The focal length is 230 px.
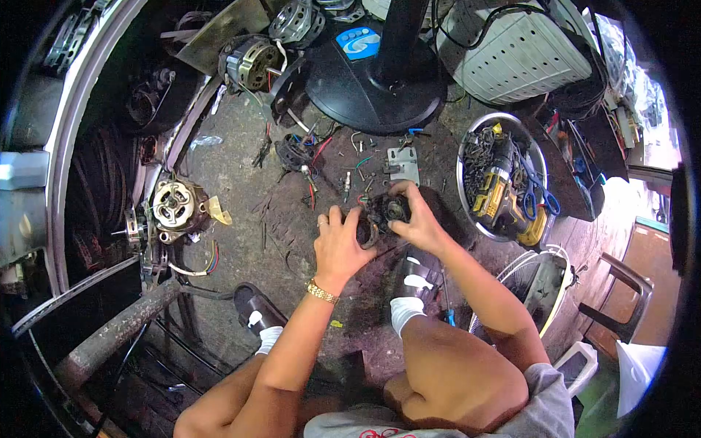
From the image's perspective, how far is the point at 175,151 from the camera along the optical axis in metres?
0.442

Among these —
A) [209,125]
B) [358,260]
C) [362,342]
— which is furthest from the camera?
[362,342]

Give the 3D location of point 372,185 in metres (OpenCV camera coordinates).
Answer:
(0.050, -0.075, 0.505)

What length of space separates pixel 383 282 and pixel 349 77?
19.32 inches

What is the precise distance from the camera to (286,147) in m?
0.419

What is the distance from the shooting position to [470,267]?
31.5 cm

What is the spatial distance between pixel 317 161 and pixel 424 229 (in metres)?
0.284

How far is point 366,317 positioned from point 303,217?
12.78 inches

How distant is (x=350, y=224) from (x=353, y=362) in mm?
486

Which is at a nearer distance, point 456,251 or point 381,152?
point 456,251

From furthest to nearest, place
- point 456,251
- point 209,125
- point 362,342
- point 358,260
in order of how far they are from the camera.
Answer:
point 362,342 > point 209,125 > point 358,260 > point 456,251

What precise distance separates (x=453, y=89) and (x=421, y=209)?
361mm

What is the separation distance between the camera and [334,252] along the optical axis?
37.7cm

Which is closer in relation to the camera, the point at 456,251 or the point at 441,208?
the point at 456,251

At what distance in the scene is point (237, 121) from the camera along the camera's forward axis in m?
0.482

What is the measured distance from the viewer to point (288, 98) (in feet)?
1.540

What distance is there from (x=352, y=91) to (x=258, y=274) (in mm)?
502

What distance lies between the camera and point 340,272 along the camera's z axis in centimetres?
36.8

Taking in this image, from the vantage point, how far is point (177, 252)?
0.537 metres

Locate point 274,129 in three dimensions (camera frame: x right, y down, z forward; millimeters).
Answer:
(-179, -215, 489)

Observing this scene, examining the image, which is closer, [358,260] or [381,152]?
[358,260]

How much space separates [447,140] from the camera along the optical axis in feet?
1.603

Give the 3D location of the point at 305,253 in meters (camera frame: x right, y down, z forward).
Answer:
(-0.110, 0.084, 0.541)
